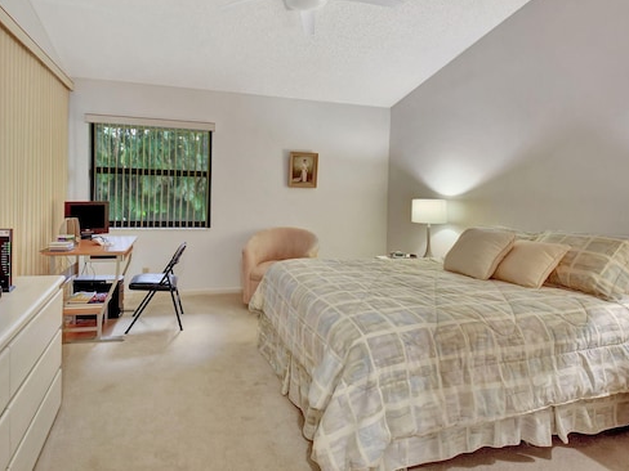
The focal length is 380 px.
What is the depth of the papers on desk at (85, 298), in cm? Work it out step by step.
Edge pixels: (69, 298), (96, 298)
Actual size ≈ 23.5 cm
Apparent size = 96 - 69 = 27 px
Distance = focal length × actual size / apparent size = 380 × 23.5 / 27 = 330.7 cm
